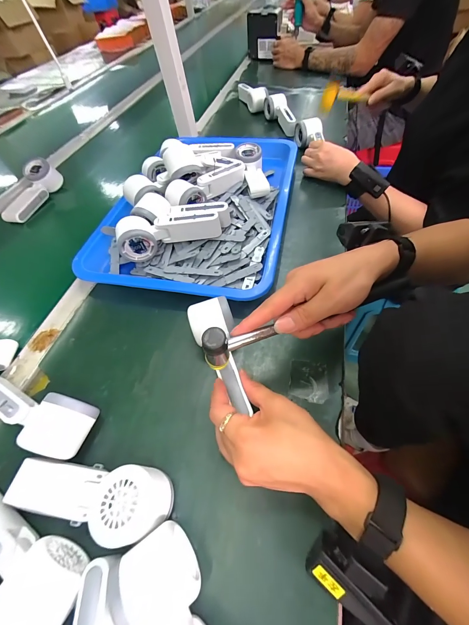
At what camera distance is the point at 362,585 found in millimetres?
211

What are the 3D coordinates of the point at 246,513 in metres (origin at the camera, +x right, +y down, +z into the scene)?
(0.014, 0.199, 0.275)

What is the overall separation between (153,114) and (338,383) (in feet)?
3.634

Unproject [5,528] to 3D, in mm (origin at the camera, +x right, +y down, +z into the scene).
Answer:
(-204, 194, 268)

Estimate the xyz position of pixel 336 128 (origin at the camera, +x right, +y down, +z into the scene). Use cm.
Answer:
(30.5, -54.9, 74.4)

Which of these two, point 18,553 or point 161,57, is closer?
point 18,553

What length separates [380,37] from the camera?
32.43 inches

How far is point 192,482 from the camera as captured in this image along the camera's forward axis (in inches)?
11.61

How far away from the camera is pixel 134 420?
33.2 cm

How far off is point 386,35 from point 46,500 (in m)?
1.444

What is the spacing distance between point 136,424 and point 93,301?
22.2 centimetres

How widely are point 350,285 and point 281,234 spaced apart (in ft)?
0.810

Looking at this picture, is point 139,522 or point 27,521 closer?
point 139,522

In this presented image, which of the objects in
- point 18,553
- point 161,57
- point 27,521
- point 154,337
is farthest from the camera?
point 161,57

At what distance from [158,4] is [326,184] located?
20.18 inches

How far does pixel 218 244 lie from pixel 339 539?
0.401 metres

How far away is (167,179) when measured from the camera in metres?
0.513

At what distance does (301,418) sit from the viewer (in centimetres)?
25.7

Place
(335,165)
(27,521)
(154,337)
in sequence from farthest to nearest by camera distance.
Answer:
(335,165) → (154,337) → (27,521)

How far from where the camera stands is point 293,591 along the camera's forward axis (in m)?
0.239

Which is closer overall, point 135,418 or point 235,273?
point 135,418

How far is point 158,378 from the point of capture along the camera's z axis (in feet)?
1.196

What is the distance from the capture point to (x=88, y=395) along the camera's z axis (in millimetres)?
360
